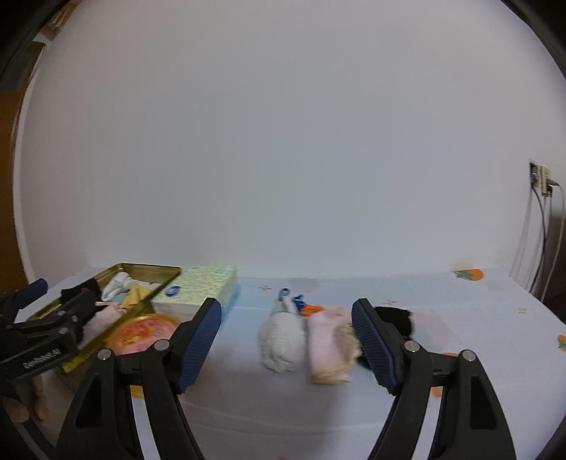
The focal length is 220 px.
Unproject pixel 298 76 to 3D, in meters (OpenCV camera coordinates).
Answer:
(0.022, -0.292, 0.297)

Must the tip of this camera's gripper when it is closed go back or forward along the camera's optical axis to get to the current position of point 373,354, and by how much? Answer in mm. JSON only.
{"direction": "back", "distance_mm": 51}

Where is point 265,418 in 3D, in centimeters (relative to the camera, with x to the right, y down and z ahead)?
(-1.7, 14.9, 14.1)

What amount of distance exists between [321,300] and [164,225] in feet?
1.148

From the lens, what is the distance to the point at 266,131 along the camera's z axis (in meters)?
0.338

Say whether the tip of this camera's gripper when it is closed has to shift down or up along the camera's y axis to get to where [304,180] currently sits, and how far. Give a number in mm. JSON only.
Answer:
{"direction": "up", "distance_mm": 144}

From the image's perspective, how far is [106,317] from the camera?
21.2 cm

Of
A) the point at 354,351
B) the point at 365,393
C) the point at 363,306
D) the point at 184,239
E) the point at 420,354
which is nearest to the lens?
the point at 420,354

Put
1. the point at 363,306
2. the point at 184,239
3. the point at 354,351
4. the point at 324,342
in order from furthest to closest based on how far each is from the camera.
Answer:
the point at 184,239
the point at 324,342
the point at 354,351
the point at 363,306

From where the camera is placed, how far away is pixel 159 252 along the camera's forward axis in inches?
17.08

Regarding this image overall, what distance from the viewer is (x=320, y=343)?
0.223 m

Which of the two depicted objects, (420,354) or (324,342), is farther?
(324,342)

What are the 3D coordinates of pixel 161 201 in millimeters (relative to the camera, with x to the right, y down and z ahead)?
(-259, -89, 396)

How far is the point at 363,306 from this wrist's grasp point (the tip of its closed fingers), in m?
0.048

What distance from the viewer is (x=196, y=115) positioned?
0.334m

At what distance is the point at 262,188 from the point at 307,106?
16.8 centimetres

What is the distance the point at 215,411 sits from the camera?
144mm

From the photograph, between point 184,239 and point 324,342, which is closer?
point 324,342

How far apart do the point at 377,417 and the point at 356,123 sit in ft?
1.322

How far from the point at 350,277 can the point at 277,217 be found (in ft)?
0.591

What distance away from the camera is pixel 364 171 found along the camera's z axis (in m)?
0.343

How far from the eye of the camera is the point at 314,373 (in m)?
0.184

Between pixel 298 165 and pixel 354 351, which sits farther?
pixel 298 165

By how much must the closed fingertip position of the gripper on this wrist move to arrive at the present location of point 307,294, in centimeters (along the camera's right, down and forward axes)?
(3.5, 4.7, 22.4)

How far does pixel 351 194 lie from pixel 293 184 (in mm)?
103

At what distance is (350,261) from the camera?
397mm

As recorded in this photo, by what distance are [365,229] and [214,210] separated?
282 mm
